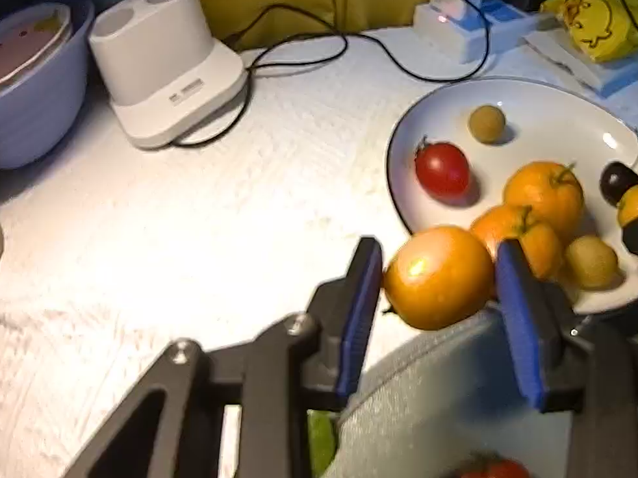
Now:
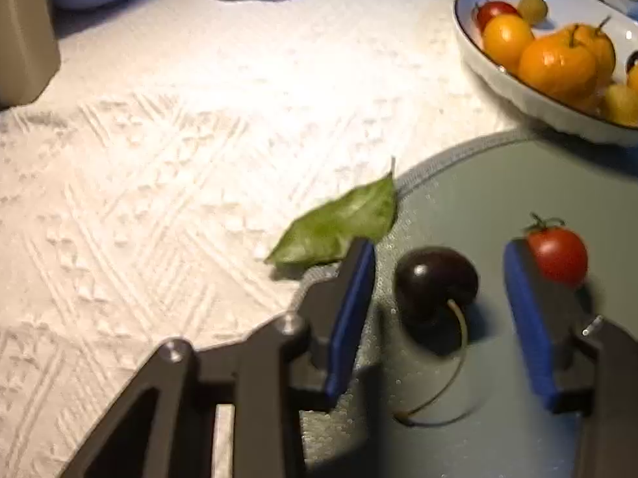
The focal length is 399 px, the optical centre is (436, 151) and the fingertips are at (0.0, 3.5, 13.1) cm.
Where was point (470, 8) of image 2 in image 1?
[407, 153]
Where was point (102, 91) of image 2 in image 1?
[45, 291]
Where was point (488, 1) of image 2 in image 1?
[429, 143]
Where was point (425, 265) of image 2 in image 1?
out of view
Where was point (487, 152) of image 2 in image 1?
[432, 354]
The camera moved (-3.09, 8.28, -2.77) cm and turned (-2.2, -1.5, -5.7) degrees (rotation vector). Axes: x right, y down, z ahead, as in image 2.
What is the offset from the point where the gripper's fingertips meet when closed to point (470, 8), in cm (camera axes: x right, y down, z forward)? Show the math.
Same point in image 1: (407, 153)
Lens distortion: small
Corrected for the turn = (407, 153) rotated by (2.2, 1.5, 5.7) degrees = (418, 135)
Shift in y = 135 - 8 = 127 px
Pixels from centre = 135 - 151 = -16 px
Depth = (focal length * move down - pixels from centre * move ahead) / shift = (399 * 8.28 - (-16) * (-2.77)) / 127 = (3303.72 - 44.32) / 127 = 3259.4 / 127 = 25.7 cm
Right of the camera ~ 2.3 cm
Down from the camera ~ -9.7 cm
Offset = (right, down, depth) - fingertips = (2.3, -9.7, 25.7) - (0.0, 3.5, 13.1) = (2.3, -13.2, 12.6) cm
Would the fingertips close on that exact spot? no
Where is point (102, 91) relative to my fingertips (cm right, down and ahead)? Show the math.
Same point in image 1: (45, 291)
Lens distortion: too large to triangulate
Depth by eye ~ 16.4 cm
Right of the camera ~ -18.8 cm
Down from the camera ~ -3.4 cm
Offset = (right, down, depth) - fingertips = (-18.8, -3.4, 16.4) - (0.0, 3.5, 13.1) = (-18.8, -6.9, 3.3) cm
Would the fingertips close on that exact spot? no
